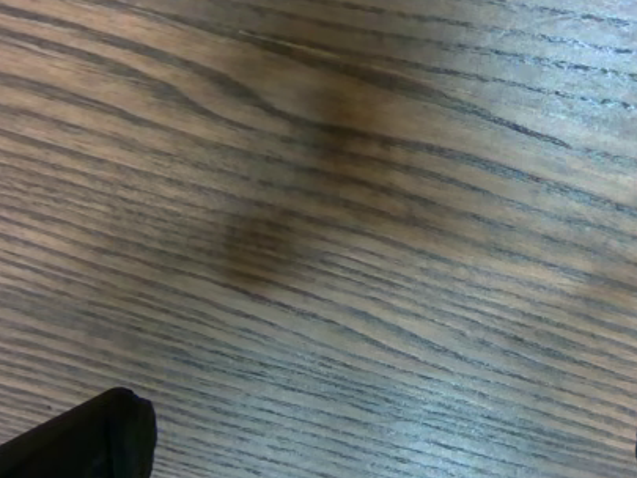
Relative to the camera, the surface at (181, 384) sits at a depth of 13.7 cm.
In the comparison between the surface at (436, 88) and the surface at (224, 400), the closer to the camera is the surface at (436, 88).
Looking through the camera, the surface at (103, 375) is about 14.1 cm away.
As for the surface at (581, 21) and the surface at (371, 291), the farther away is the surface at (371, 291).
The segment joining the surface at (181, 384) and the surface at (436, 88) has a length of 9.7 cm.
